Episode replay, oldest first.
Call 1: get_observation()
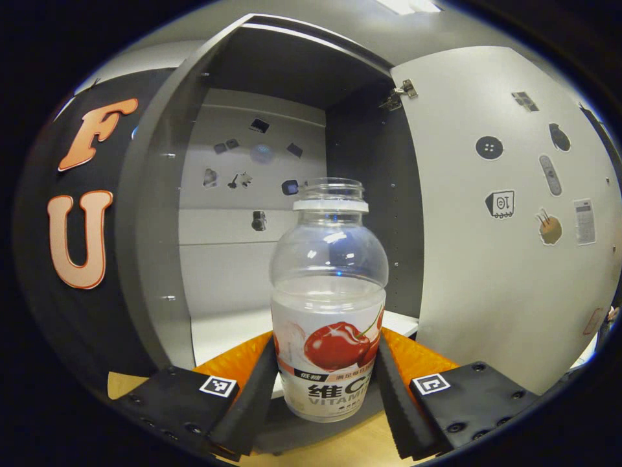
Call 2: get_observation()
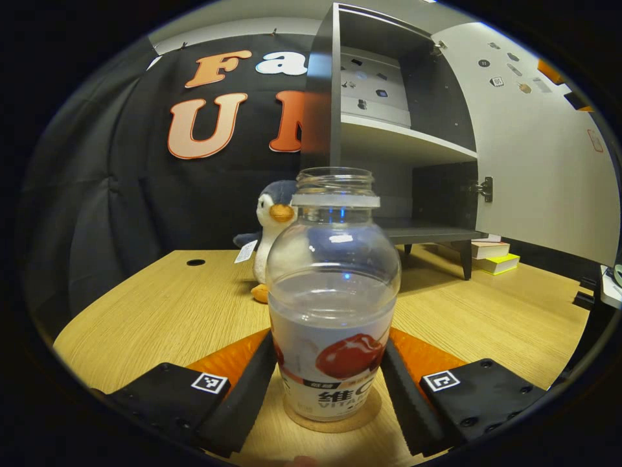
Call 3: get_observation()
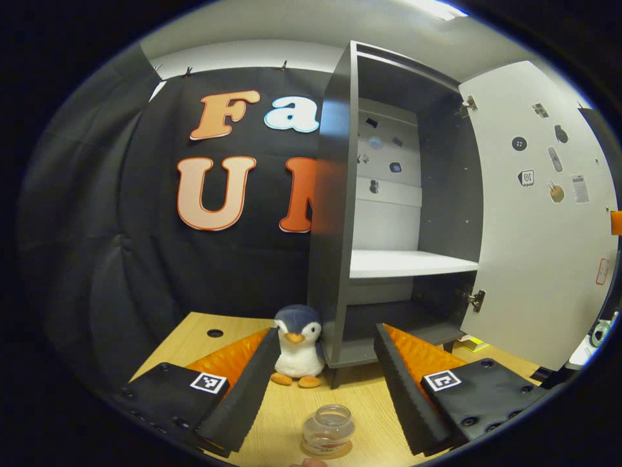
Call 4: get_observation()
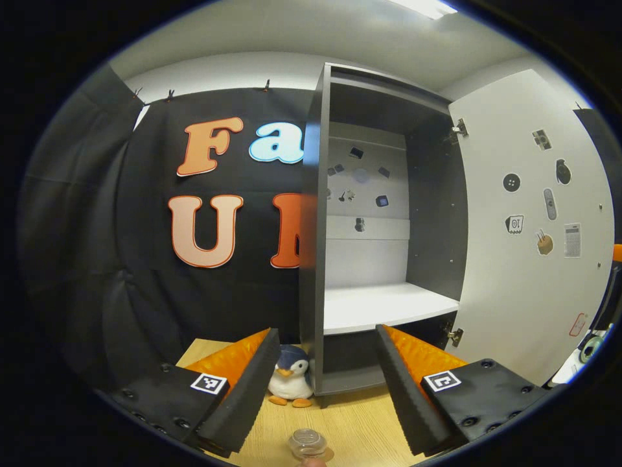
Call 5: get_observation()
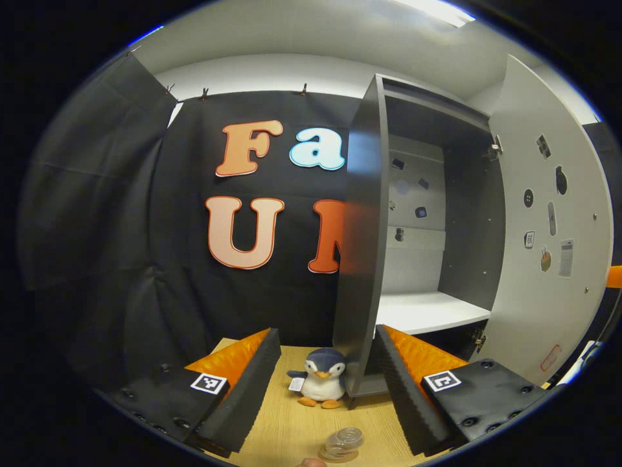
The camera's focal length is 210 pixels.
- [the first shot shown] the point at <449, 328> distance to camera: 0.233 m
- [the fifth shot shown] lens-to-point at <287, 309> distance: 0.750 m
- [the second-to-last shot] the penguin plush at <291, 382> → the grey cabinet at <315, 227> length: 0.432 m
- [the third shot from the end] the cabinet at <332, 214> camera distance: 0.368 m
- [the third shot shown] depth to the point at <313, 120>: 0.749 m
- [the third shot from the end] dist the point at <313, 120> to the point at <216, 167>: 0.446 m
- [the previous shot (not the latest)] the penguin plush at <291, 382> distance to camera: 0.383 m
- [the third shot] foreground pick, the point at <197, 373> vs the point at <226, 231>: the point at <197, 373>
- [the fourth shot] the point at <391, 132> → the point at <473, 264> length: 0.597 m
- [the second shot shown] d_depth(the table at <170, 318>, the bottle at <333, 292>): 0.171 m
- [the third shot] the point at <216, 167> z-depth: 0.678 m
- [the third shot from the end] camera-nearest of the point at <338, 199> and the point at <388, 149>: the point at <338, 199>
